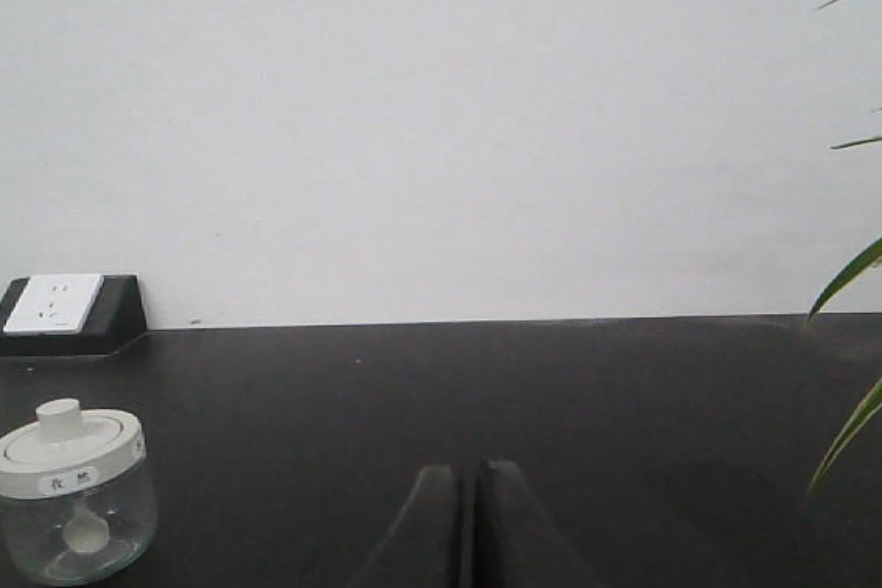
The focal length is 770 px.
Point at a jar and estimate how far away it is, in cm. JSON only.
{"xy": [70, 481], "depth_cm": 41.6}
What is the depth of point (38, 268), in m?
0.91
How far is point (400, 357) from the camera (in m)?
0.78
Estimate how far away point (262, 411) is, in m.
0.67
